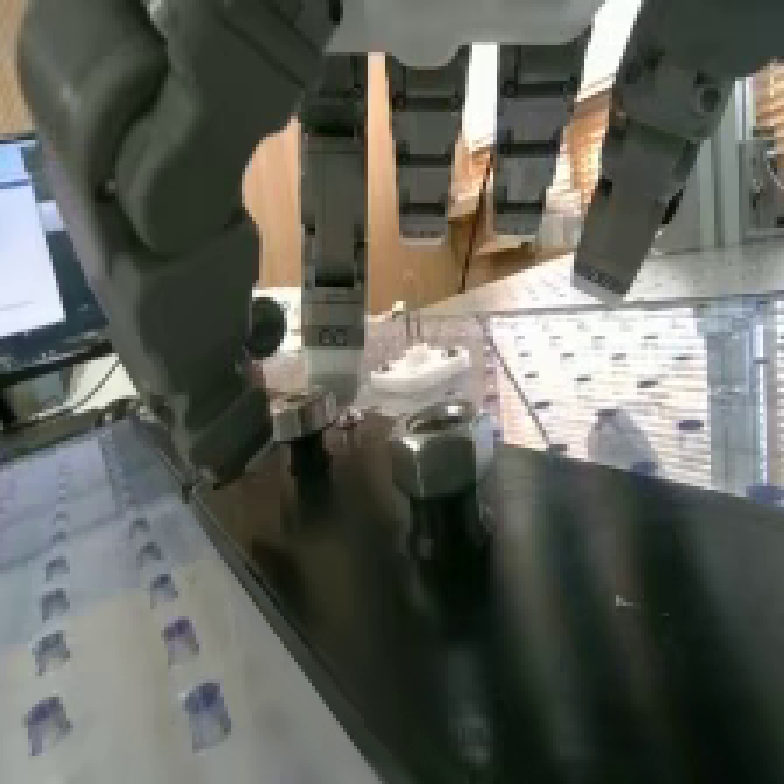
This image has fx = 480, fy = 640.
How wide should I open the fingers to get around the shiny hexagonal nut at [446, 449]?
Approximately 1.9 centimetres.
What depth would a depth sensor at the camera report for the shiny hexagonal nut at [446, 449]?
About 8.6 centimetres from the camera.
